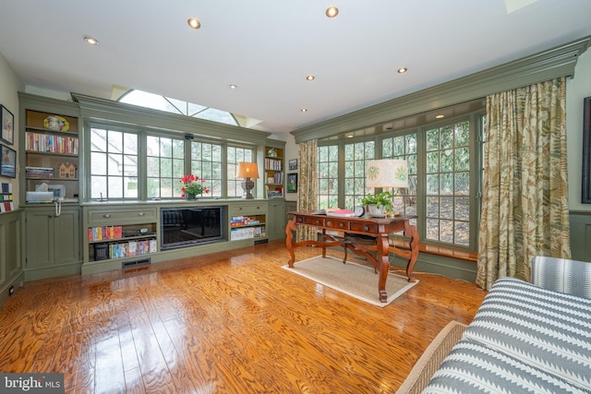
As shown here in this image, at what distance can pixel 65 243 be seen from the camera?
2973 mm

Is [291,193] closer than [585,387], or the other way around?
[585,387]

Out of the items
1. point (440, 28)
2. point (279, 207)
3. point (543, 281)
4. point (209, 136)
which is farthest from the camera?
point (279, 207)

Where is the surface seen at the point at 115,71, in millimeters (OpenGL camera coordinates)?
(-2024, 1415, -2555)

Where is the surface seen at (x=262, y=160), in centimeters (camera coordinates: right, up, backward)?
(-72, 81, -498)

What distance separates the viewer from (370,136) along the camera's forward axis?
13.4ft

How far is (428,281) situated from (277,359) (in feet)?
6.99

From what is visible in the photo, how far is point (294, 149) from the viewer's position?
516 centimetres

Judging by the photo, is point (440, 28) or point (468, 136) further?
point (468, 136)

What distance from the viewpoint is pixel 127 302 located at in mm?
2250

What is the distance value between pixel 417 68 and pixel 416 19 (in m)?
0.81

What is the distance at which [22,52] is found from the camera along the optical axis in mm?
2230

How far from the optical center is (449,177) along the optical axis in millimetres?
3240

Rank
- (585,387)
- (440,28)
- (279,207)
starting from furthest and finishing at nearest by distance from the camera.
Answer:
(279,207)
(440,28)
(585,387)

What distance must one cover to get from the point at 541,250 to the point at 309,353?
2.47 m

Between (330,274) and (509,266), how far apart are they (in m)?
1.91

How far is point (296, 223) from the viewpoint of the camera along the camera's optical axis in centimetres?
322

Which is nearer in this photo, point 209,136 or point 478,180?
point 478,180

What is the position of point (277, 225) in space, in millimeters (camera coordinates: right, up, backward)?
(-410, -651, -5156)

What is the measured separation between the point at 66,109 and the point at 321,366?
421 centimetres

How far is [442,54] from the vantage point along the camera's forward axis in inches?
88.4

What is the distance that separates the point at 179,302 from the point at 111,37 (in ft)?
8.23

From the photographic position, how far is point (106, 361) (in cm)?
147
